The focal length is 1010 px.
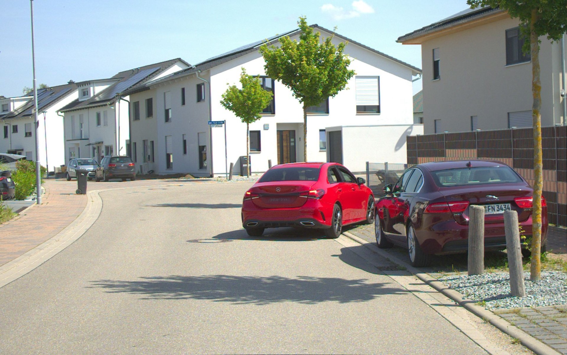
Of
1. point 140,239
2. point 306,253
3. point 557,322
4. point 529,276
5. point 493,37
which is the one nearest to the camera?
point 557,322

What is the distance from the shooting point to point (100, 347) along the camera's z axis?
27.0 ft

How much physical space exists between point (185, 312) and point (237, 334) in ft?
4.54

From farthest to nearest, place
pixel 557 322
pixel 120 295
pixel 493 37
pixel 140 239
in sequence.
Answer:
1. pixel 493 37
2. pixel 140 239
3. pixel 120 295
4. pixel 557 322

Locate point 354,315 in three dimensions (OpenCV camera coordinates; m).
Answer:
(0.71, 1.38, 9.96)

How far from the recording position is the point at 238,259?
15.5 m

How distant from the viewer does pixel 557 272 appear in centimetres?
1264

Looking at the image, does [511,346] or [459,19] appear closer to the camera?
[511,346]

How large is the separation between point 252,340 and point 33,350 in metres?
1.80

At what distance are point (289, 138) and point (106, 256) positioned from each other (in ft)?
143

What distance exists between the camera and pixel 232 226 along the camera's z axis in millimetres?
22110

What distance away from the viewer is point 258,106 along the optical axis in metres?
48.8

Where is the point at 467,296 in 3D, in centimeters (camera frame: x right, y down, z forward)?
(201, 132, 1095)

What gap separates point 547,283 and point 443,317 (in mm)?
1997

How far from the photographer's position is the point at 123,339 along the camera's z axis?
8.55 meters

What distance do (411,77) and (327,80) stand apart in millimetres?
32617

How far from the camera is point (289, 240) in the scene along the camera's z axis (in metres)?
18.7

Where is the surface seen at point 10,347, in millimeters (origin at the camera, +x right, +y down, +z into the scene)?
(-2211, 1405, 8247)

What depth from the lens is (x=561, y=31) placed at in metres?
11.1

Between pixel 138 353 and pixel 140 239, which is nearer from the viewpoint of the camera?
pixel 138 353

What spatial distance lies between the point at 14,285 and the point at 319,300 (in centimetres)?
383

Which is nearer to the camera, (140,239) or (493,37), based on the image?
(140,239)

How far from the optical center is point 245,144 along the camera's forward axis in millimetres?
57062
